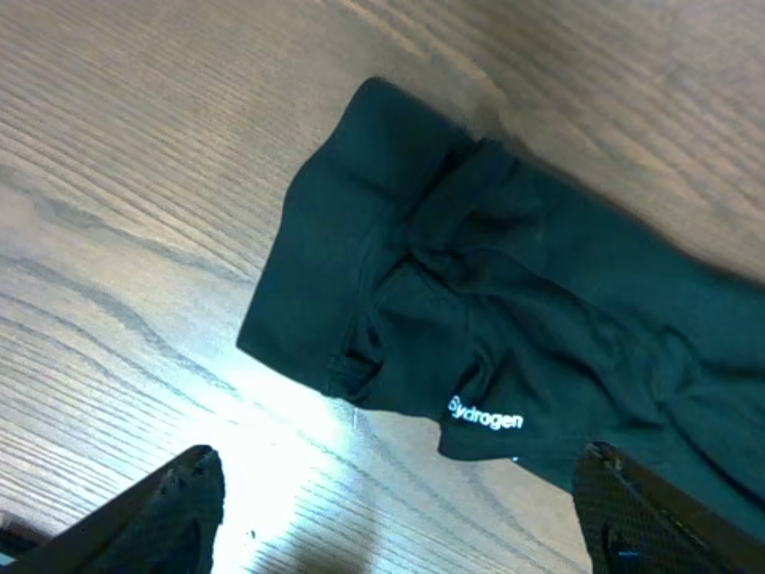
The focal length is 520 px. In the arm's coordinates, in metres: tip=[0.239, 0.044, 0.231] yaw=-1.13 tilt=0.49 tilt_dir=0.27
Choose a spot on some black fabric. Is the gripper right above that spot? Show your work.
Black fabric: at (469, 295)
Spot straight below the gripper: (364, 349)
Error right in the image ≈ 0.067 m
Error up in the image ≈ 0.035 m
Image right, in the arm's axes = (cos(yaw), sin(yaw)) = (cos(-1.13), sin(-1.13)) = (0.427, -0.904)
Image up, in the arm's axes = (-sin(yaw), cos(yaw)) = (0.904, 0.427)
Move = error right · image right + error up · image up = 0.067 · (0.427, -0.904) + 0.035 · (0.904, 0.427) = (0.060, -0.046) m
Target = tip + move = (0.239, 0.044) + (0.060, -0.046) = (0.299, -0.002) m
Length of the move = √(0.060² + (-0.046)²) = 0.076 m
Lined up (within 0.02 m)? 0.076 ≥ 0.02, so no
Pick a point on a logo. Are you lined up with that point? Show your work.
Logo: at (498, 421)
Spot straight below the gripper: (364, 349)
Error right in the image ≈ 0.087 m
Error up in the image ≈ -0.047 m
Image right, in the arm's axes = (cos(yaw), sin(yaw)) = (cos(-1.13), sin(-1.13)) = (0.427, -0.904)
Image up, in the arm's axes = (-sin(yaw), cos(yaw)) = (0.904, 0.427)
Move = error right · image right + error up · image up = 0.087 · (0.427, -0.904) + (-0.047) · (0.904, 0.427) = (-0.005, -0.099) m
Target = tip + move = (0.239, 0.044) + (-0.005, -0.099) = (0.234, -0.055) m
Length of the move = √((-0.005)² + (-0.099)²) = 0.099 m
Lined up (within 0.02 m)? 0.099 ≥ 0.02, so no
